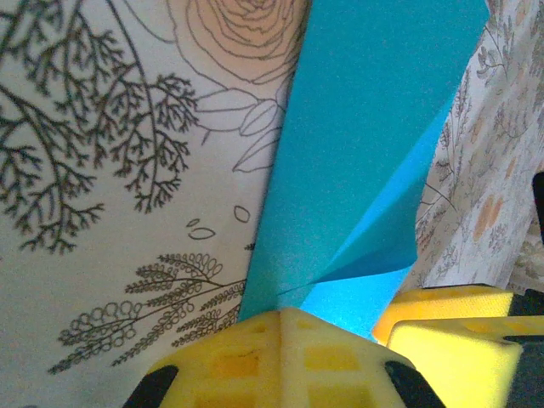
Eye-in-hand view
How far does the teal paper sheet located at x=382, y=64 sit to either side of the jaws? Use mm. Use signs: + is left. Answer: -27
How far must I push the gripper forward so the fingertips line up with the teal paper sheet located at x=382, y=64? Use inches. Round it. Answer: 1
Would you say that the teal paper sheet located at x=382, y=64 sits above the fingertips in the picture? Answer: yes
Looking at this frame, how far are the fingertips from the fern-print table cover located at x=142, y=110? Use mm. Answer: 68
